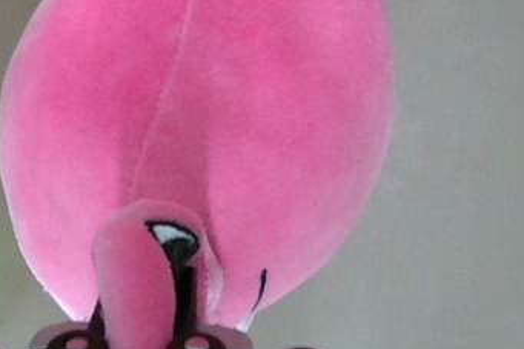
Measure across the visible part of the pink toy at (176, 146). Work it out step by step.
True span ≈ 11.7 cm
Edges: (29, 21), (317, 267)
Apparent span = √((317 - 29)² + (267 - 21)²) = 379 px
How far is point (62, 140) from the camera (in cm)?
16.3
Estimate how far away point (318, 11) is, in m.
0.175
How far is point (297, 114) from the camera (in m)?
0.168
